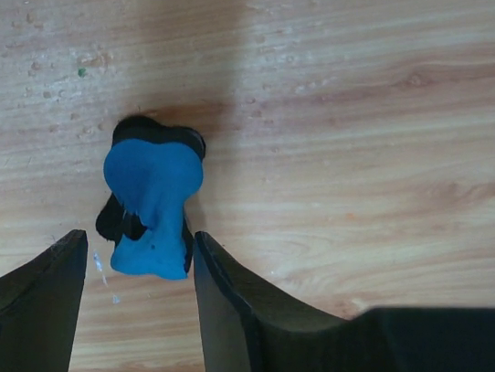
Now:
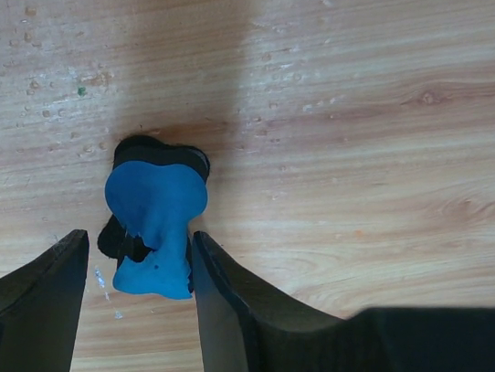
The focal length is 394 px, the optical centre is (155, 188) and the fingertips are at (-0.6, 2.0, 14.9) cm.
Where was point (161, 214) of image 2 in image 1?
[158, 193]
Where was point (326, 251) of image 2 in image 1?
[319, 234]
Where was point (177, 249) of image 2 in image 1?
[173, 228]
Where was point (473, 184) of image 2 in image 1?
[460, 166]
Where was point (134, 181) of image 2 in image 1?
[132, 159]
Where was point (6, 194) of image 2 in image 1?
[7, 175]
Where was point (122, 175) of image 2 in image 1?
[121, 154]
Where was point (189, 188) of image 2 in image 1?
[185, 167]
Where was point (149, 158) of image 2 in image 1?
[147, 137]
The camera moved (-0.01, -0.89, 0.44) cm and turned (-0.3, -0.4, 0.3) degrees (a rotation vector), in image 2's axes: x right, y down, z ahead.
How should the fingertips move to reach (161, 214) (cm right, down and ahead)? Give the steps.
In image 1: (158, 193)
Lens distortion: small
Without the rotation = (158, 193) rotated by (0.3, 0.4, -0.3) degrees = (161, 191)
Parallax in y = 191 - 214 = -23 px
Pixels from centre = 191 - 188 = 3 px
Depth = (focal length * move down - pixels from centre * move ahead) / parallax = (394 * (-0.89) - 3 * 0.44) / (-23) = (-350.66 - 1.32) / (-23) = -351.98 / (-23) = 15.3 cm
Right of the camera = (x - centre x) * depth / focal length = (161 - 155) * 15.3 / 394 = 0.2 cm
Down from the camera = (y - centre y) * depth / focal length = (214 - 188) * 15.3 / 394 = 1.0 cm
From the fingertips = (right, down, depth) - fingertips = (0.2, 1.0, 15.3) - (-0.6, 2.0, 14.9) = (0.8, -1.0, 0.4) cm
Between the fingers? maybe
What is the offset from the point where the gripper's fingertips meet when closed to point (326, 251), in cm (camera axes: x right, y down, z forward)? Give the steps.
In image 1: (319, 234)
Lens distortion: small
Without the rotation = (319, 234) rotated by (0.3, 0.4, -0.3) degrees = (322, 231)
Parallax in y = 231 - 251 = -20 px
Pixels from centre = 231 - 188 = 43 px
Depth = (focal length * move down - pixels from centre * move ahead) / parallax = (394 * (-0.89) - 43 * 0.44) / (-20) = (-350.66 - 18.92) / (-20) = -369.58 / (-20) = 18.5 cm
Right of the camera = (x - centre x) * depth / focal length = (326 - 155) * 18.5 / 394 = 8.0 cm
Down from the camera = (y - centre y) * depth / focal length = (251 - 188) * 18.5 / 394 = 3.0 cm
From the fingertips = (right, down, depth) - fingertips = (8.0, 3.0, 18.5) - (-0.6, 2.0, 14.9) = (8.6, 1.0, 3.6) cm
Between the fingers? no
